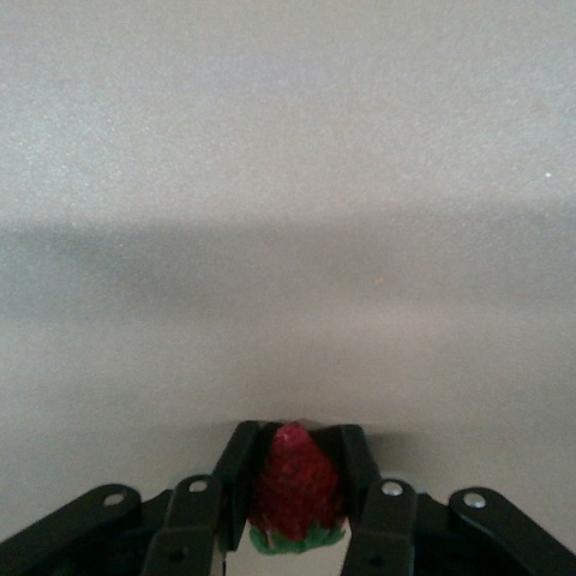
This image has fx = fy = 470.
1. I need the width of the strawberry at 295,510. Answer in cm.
2.6 centimeters
